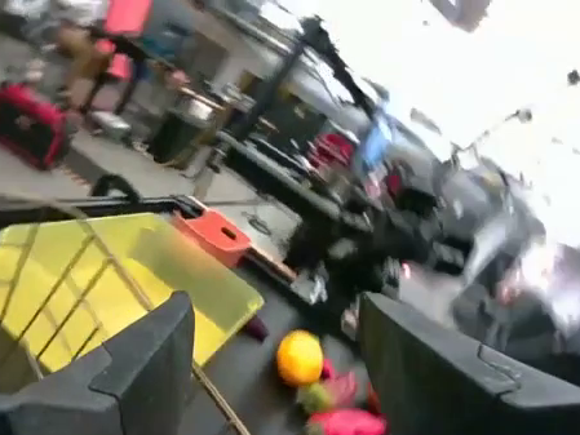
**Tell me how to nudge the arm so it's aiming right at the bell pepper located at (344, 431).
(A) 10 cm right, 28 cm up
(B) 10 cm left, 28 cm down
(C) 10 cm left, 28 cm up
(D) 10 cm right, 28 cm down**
D

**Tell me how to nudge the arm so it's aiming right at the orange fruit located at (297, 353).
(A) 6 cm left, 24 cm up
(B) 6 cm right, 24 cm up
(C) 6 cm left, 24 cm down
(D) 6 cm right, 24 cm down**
D

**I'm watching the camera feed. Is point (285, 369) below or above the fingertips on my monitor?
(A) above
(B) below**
B

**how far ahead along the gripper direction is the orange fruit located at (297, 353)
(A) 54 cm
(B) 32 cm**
B

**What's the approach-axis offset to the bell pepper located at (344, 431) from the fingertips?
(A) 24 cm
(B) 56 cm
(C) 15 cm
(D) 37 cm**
A

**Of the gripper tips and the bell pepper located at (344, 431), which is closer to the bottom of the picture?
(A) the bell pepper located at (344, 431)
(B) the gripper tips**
A

